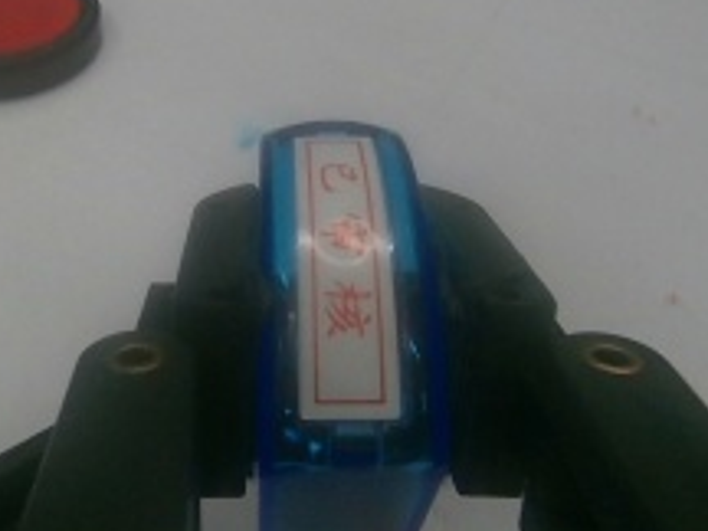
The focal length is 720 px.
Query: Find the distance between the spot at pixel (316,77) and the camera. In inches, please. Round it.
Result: 10 inches
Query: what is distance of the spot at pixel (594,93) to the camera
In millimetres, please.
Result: 262 millimetres
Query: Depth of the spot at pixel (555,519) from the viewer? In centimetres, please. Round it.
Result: 7 centimetres
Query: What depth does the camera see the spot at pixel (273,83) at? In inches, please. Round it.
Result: 9 inches
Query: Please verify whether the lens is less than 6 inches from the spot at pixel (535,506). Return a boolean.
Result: True
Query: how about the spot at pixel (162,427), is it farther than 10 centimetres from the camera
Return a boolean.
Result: False
